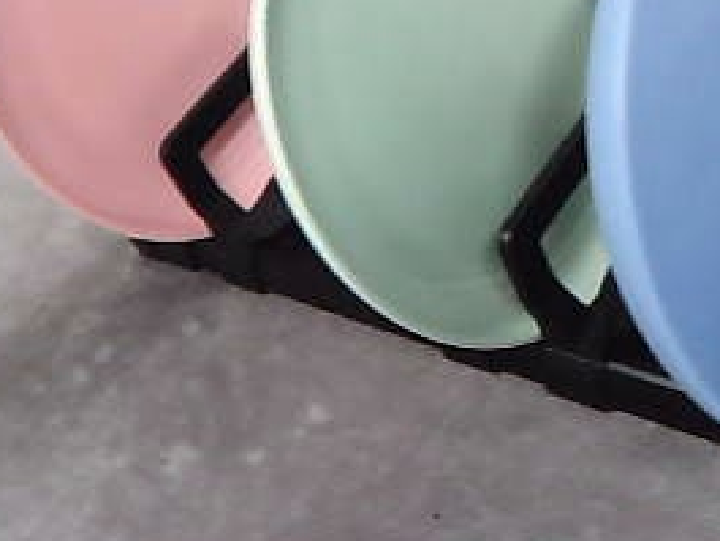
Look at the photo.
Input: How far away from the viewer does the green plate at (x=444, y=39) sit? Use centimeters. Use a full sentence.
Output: The z-distance from the camera to the green plate at (x=444, y=39) is 44.2 centimeters.
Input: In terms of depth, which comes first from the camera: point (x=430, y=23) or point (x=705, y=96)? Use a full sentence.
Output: Between point (x=705, y=96) and point (x=430, y=23), the nearer to the camera turns out to be point (x=705, y=96).
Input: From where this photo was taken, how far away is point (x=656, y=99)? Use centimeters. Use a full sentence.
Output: Point (x=656, y=99) has a depth from the camera of 33.9 centimeters.
